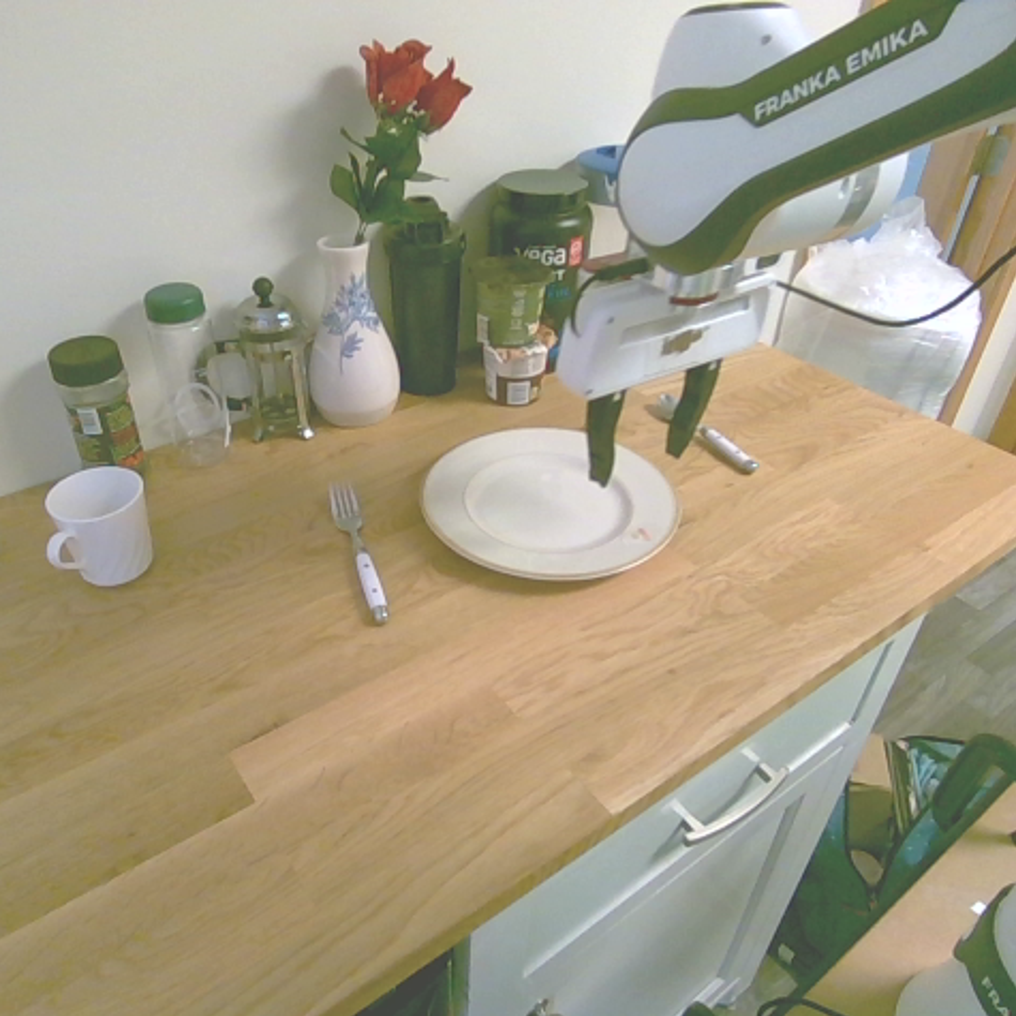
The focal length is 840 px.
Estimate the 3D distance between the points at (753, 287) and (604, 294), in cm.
14.4
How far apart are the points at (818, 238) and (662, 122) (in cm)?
12.9
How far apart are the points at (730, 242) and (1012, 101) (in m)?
0.140
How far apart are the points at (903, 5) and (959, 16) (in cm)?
2.5
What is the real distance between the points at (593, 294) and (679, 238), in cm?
13.6
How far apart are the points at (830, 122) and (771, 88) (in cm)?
3.7
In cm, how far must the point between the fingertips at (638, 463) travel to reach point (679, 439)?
4.3
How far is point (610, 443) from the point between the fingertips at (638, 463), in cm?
6.5
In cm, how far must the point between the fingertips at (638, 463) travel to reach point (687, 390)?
7.5
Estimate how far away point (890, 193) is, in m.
0.505
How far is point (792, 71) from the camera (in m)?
0.400
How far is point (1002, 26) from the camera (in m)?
0.332
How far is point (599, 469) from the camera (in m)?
0.719
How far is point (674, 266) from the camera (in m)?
0.493
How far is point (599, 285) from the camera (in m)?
0.605
